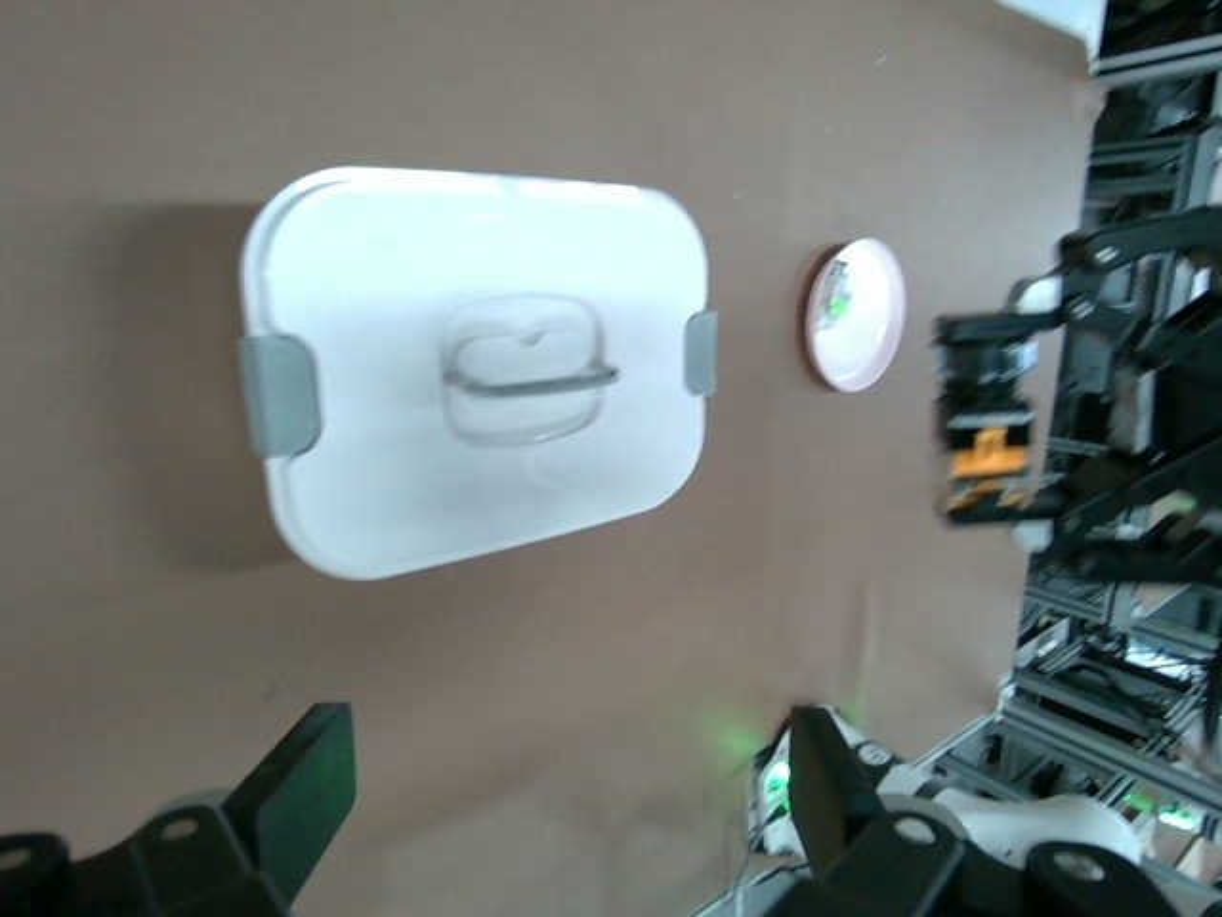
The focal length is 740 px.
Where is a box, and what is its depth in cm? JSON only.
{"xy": [478, 497], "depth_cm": 48.1}
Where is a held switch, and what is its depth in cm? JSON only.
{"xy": [988, 459], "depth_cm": 36.0}
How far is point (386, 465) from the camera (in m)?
0.438
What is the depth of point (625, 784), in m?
0.845
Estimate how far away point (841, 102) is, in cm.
84.5
